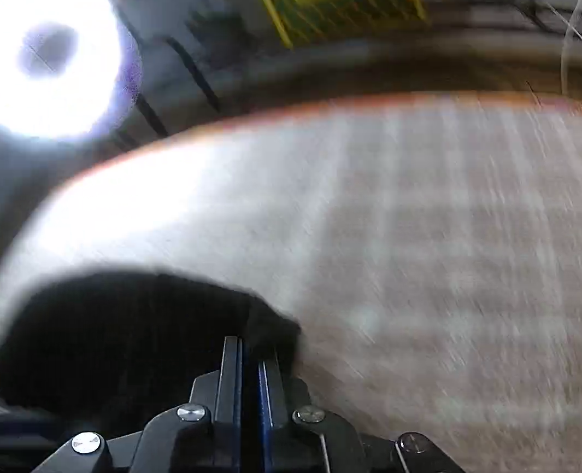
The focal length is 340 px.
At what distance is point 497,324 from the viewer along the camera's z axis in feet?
0.466

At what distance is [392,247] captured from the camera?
0.195 meters

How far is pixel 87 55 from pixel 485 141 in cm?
56.5

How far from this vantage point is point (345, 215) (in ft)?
0.731

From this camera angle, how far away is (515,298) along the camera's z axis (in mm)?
145

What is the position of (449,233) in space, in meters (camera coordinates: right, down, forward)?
(0.095, -0.003, 0.185)

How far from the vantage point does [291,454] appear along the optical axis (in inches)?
2.72

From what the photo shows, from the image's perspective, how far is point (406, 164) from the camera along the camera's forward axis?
232 mm

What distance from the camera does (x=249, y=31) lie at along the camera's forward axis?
2.689 feet

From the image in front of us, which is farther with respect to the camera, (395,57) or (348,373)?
(395,57)

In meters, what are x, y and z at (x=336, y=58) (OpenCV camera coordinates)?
(0.179, -0.624, 1.060)

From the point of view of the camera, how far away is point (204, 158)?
1.094 ft

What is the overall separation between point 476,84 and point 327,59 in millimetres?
532

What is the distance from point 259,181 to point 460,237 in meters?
0.166

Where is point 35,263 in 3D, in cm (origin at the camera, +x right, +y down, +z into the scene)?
(-36.8, 3.5, 38.2)

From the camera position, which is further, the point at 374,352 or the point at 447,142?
the point at 447,142

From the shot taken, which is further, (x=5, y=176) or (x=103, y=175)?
(x=5, y=176)

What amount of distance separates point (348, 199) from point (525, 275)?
0.422 ft

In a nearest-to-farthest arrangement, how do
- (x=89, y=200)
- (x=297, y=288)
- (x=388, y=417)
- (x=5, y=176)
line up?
(x=388, y=417), (x=297, y=288), (x=89, y=200), (x=5, y=176)

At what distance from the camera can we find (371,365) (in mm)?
156

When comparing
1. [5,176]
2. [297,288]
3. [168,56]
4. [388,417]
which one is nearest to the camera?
[388,417]

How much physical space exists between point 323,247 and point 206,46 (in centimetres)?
81.3
